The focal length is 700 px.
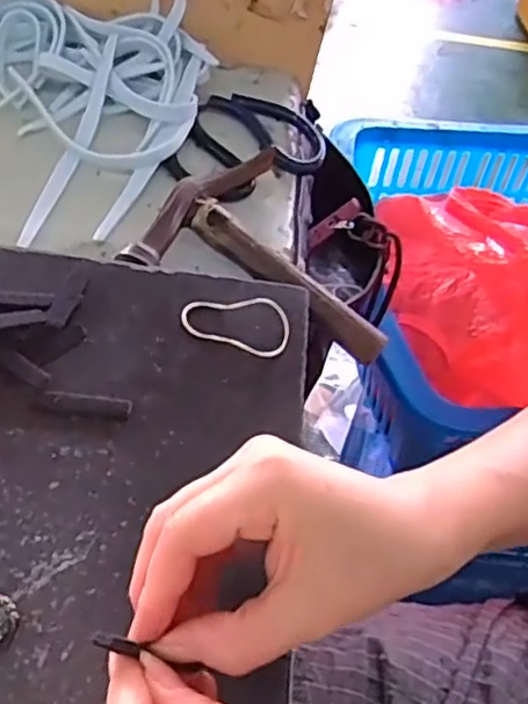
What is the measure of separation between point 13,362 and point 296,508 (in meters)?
0.186

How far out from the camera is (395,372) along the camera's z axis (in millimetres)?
585

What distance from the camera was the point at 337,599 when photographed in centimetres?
24.5

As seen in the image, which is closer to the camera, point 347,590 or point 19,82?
point 347,590

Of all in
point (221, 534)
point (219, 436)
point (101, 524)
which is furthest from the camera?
point (219, 436)

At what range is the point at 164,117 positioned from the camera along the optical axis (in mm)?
513

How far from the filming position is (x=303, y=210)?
519 mm

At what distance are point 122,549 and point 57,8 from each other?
45.6 centimetres

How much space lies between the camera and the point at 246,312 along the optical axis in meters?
0.402

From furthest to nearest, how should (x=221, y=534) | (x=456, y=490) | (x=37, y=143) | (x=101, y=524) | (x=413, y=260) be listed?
1. (x=413, y=260)
2. (x=37, y=143)
3. (x=101, y=524)
4. (x=456, y=490)
5. (x=221, y=534)

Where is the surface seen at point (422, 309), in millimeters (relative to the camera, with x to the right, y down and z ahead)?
(153, -42, 685)

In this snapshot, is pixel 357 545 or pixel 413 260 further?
pixel 413 260

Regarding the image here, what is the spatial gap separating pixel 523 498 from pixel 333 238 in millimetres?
302

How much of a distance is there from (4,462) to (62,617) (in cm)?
7.8

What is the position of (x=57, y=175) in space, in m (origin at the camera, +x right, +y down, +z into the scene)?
(-0.146, -0.124, 0.486)

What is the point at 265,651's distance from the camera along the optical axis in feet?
0.789

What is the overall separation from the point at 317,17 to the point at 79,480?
436 mm

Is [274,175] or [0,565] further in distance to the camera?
[274,175]

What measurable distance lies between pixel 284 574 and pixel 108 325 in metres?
0.192

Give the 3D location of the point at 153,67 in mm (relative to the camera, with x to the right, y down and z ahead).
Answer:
(-87, -223, 540)

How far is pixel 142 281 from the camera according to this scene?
408 mm

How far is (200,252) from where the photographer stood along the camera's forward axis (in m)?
0.466

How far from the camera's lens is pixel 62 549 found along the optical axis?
31.0 cm
